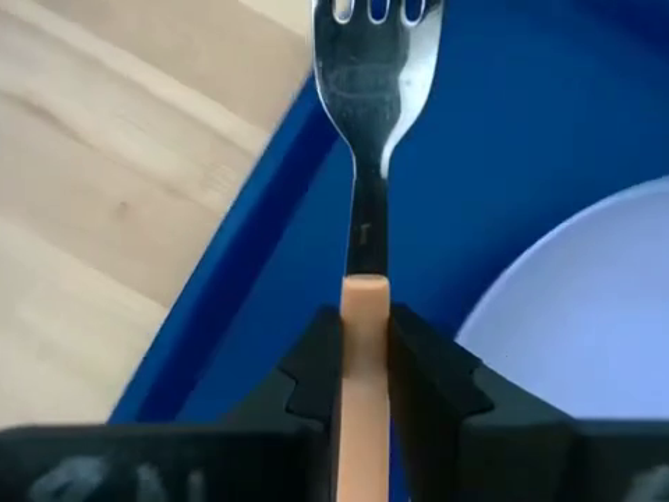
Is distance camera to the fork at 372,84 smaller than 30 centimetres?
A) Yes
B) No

A)

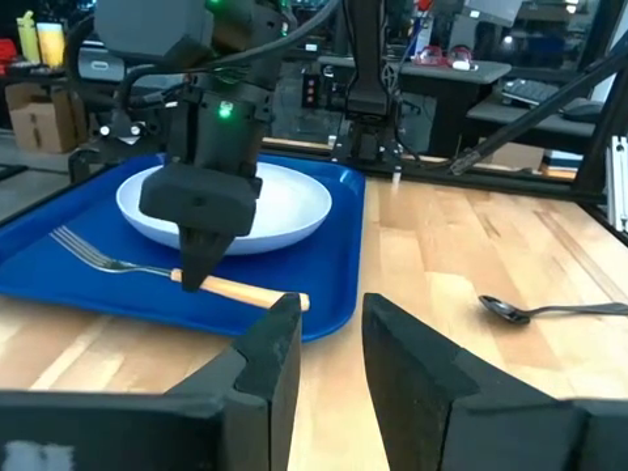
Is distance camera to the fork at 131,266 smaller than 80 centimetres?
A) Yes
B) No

A)

